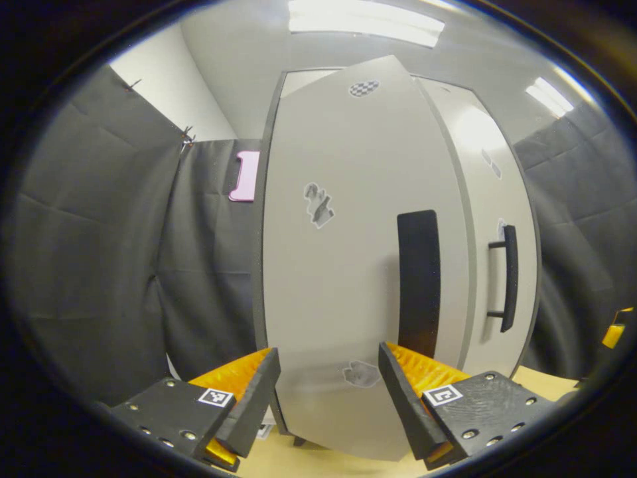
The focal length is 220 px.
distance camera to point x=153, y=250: 34in
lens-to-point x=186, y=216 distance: 38in
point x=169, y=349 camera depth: 32in
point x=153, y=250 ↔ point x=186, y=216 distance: 11in
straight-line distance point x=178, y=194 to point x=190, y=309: 28in
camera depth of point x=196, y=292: 36in
